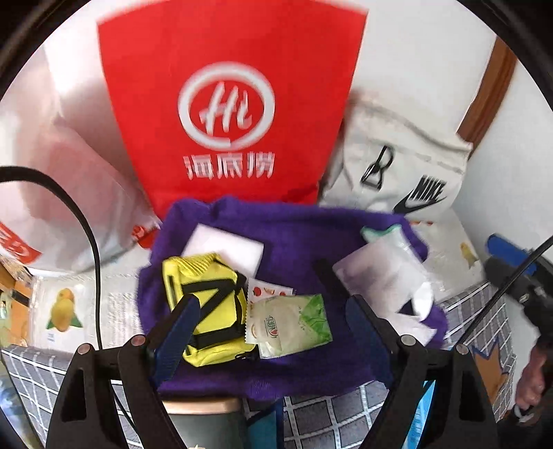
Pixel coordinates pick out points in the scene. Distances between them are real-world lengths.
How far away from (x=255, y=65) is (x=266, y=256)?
20.4cm

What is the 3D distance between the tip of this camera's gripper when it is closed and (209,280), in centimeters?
8.1

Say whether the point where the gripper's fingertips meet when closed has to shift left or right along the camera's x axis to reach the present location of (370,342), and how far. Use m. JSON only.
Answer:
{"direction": "right", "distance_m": 0.044}

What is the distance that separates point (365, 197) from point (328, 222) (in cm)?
6.5

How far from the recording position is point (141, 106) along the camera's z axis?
13.6 cm

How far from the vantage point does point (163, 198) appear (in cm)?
24.1

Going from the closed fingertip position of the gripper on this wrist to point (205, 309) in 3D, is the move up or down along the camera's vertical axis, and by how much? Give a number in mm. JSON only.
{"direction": "down", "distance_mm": 28}

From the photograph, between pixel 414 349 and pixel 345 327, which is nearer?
pixel 414 349

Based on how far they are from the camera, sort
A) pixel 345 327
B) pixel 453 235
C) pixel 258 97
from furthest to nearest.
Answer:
pixel 453 235, pixel 345 327, pixel 258 97

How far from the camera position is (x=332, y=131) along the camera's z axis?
0.19 metres

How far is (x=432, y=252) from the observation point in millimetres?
304

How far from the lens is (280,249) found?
0.26m

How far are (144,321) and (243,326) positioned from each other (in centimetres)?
9.4

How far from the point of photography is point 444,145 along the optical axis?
243 millimetres

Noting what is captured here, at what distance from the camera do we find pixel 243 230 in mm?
268

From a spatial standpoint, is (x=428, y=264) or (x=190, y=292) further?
(x=428, y=264)

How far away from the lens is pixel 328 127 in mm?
187

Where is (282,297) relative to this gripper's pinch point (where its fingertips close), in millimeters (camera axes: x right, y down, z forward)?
(9, 16, 54)

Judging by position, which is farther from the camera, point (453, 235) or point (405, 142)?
point (453, 235)

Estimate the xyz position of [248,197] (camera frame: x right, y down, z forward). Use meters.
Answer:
(-0.029, -0.052, 0.254)

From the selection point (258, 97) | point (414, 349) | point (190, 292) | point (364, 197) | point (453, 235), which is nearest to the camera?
point (414, 349)

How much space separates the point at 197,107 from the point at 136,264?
201 millimetres

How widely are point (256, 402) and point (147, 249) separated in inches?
8.81

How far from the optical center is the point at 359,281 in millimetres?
233

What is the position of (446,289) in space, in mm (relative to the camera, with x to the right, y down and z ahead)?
(291, 84, 262)

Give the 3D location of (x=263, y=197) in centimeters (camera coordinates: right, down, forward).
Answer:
(-1.1, -5.3, 25.9)

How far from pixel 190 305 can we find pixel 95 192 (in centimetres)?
18.9
